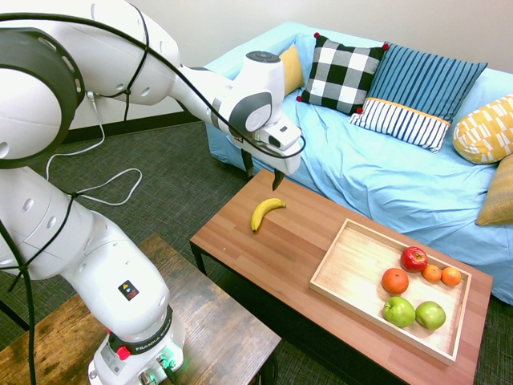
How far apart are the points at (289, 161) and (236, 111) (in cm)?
19.6
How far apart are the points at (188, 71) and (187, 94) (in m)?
0.029
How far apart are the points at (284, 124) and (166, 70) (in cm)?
37.7
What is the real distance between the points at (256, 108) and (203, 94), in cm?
11.3
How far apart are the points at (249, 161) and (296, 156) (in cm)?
16.5
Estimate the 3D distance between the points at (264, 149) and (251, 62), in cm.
21.7
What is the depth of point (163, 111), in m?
0.427
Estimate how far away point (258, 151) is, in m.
0.798
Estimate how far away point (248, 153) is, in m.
0.844
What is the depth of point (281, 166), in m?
0.770
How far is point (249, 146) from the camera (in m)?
0.809
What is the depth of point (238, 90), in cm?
60.7
